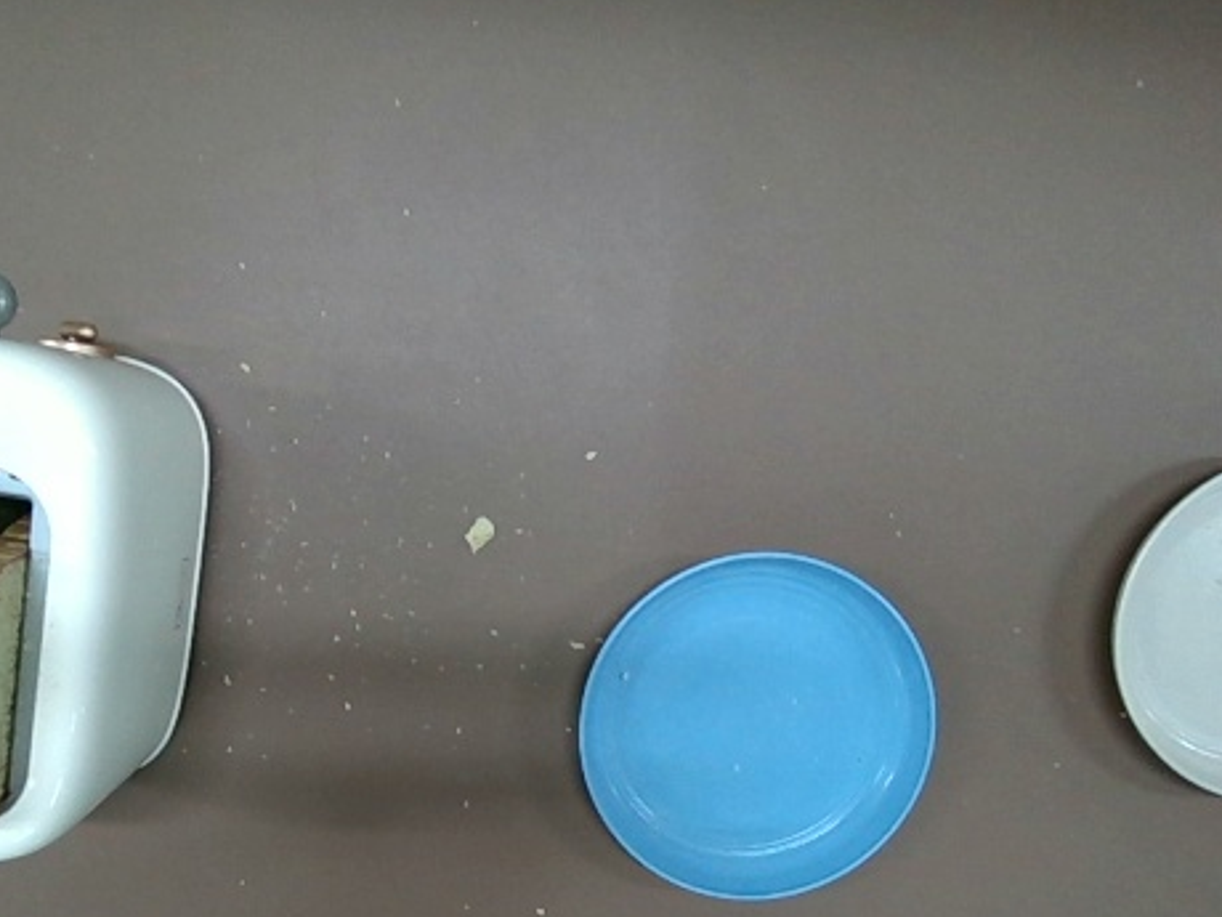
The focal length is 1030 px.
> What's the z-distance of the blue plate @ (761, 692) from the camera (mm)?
About 586 mm from the camera.
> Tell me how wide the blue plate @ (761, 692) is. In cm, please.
About 19.7 cm.
